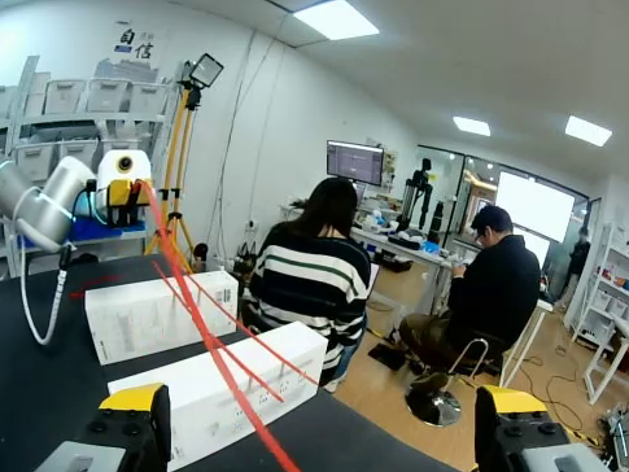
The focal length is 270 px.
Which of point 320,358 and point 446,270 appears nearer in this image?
point 320,358

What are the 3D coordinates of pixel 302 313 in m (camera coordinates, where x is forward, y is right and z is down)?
(0.804, -0.036, 0.233)

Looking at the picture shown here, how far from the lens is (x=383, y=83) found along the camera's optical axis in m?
3.430

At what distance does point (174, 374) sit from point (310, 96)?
3.502 metres

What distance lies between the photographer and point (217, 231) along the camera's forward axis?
8.951 ft

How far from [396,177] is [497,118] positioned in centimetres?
234.1

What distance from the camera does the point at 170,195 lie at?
2.064 metres

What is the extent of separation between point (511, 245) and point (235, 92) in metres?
2.661

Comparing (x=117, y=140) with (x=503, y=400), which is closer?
(x=503, y=400)

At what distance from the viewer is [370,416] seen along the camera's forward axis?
3.864 feet

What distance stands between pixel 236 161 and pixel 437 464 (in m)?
2.853

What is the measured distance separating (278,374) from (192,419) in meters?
0.116

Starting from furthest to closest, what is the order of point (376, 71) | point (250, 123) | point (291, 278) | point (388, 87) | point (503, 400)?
point (388, 87) > point (376, 71) > point (250, 123) > point (291, 278) > point (503, 400)

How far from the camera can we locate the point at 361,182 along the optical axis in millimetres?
2530

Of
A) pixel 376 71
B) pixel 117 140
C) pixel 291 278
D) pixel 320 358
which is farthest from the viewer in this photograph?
pixel 376 71

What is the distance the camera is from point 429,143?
5042 mm

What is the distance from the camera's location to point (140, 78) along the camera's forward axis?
1.436 meters

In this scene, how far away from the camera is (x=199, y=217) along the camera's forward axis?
252.7 centimetres

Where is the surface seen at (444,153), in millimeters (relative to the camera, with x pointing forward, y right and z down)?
(4881, 2555, -1723)

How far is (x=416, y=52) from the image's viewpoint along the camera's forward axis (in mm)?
2295

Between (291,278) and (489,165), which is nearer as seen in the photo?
(291,278)

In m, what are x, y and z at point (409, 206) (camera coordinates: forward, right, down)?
(3.823, 1.373, -0.451)

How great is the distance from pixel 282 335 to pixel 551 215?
6.493 feet
